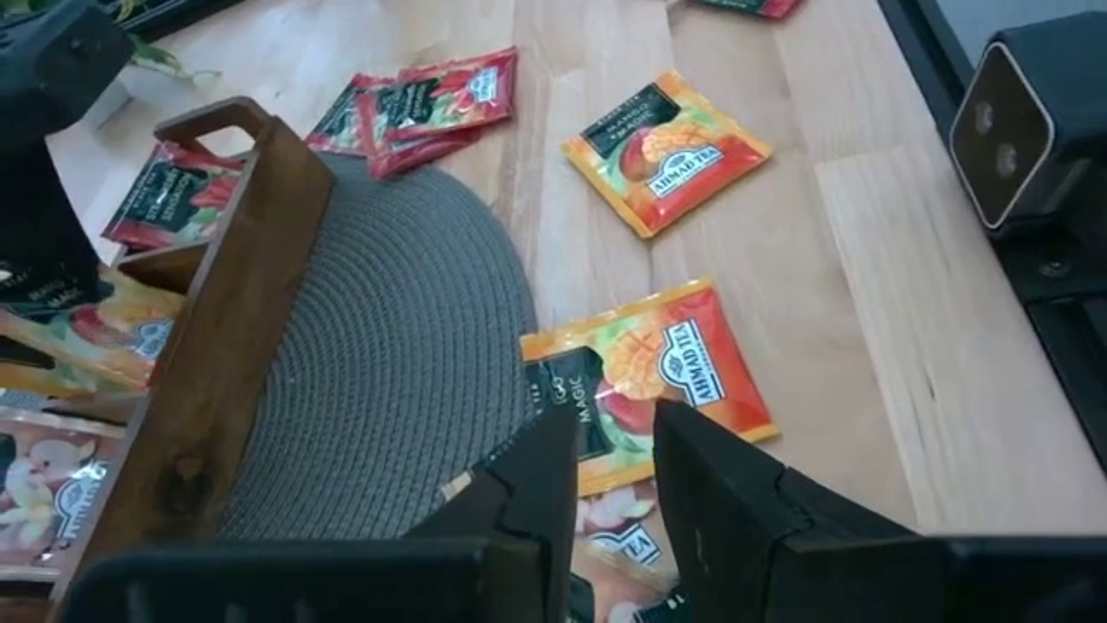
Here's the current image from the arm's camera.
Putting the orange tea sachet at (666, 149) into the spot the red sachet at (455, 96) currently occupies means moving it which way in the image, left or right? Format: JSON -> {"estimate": "left"}
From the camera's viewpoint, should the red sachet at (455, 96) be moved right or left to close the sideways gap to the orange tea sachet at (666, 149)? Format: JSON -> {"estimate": "right"}
